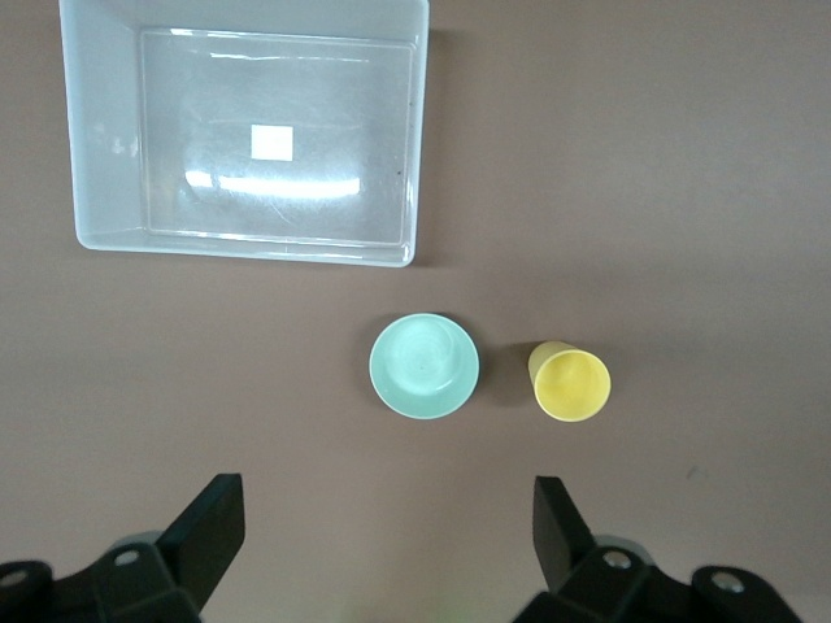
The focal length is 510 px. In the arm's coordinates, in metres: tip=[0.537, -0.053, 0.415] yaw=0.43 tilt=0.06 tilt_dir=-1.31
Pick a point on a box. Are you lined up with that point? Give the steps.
Box: pixel (417, 143)
Going straight down, the gripper lands at: (414, 318)
Offset right in the image ~ 0.009 m
Offset up in the image ~ 0.173 m
Image right, in the arm's axes = (cos(yaw), sin(yaw)) = (cos(0.43), sin(0.43)) = (0.909, 0.417)
Image up, in the arm's axes = (-sin(yaw), cos(yaw)) = (-0.417, 0.909)
Move = offset right * image right + offset up * image up = 0.009 * (0.909, 0.417) + 0.173 * (-0.417, 0.909) = (-0.064, 0.161) m
Target = tip + move = (0.537, -0.053) + (-0.064, 0.161) = (0.473, 0.108) m
Distance to move = sqrt((-0.064)**2 + 0.161**2) = 0.173 m
Lined up (within 0.02 m)? 0.173 >= 0.02, so no
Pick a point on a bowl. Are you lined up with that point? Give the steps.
Bowl: pixel (425, 365)
Going straight down, the gripper lands at: (414, 318)
Offset right in the image ~ 0.011 m
Offset up in the image ~ -0.057 m
Image right, in the arm's axes = (cos(yaw), sin(yaw)) = (cos(0.43), sin(0.43)) = (0.909, 0.417)
Image up, in the arm's axes = (-sin(yaw), cos(yaw)) = (-0.417, 0.909)
Move = offset right * image right + offset up * image up = 0.011 * (0.909, 0.417) + (-0.057) * (-0.417, 0.909) = (0.034, -0.047) m
Target = tip + move = (0.537, -0.053) + (0.034, -0.047) = (0.571, -0.100) m
Distance to move = sqrt(0.034**2 + (-0.047)**2) = 0.058 m
Lined up (within 0.02 m)? 0.058 >= 0.02, so no
